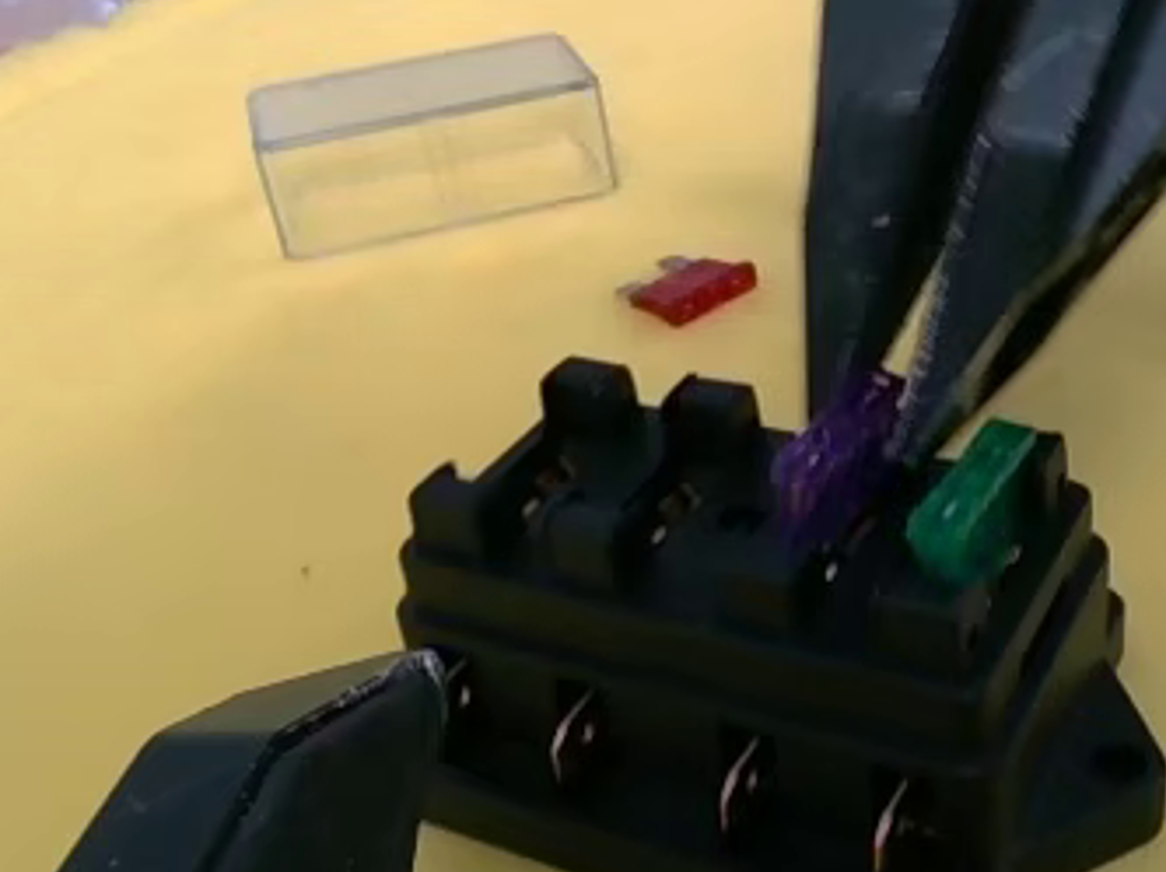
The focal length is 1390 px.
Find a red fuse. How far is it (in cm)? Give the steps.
Pixel: (691, 288)
Edges: (638, 310), (741, 259)
Apparent size = sqrt((741 - 638)**2 + (310 - 259)**2) = 115 px
True size ~ 2.0 cm
Distance = focal length * true size / apparent size = 1390 * 2.0 / 115 = 24.2 cm
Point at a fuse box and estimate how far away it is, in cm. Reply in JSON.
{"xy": [761, 667], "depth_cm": 12.2}
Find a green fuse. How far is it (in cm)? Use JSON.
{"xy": [964, 499], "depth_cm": 11.8}
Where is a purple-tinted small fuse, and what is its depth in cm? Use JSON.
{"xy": [835, 464], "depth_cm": 12.6}
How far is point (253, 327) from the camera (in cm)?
24.9
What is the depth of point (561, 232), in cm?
27.0
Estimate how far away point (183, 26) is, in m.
0.43
